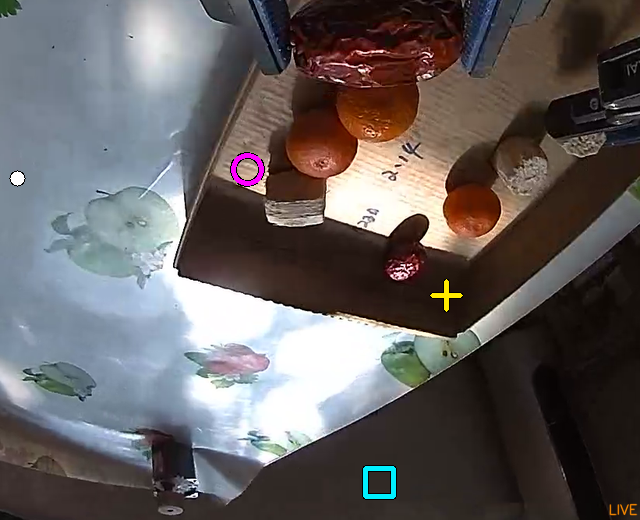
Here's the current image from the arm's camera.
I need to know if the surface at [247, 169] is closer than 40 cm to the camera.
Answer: yes
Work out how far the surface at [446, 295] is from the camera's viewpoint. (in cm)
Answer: 33.8
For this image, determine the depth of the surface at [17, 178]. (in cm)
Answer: 23.7
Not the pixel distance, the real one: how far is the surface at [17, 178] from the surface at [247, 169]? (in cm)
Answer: 14.1
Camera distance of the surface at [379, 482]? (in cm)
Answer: 151.2
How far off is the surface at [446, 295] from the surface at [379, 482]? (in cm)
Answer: 139.3
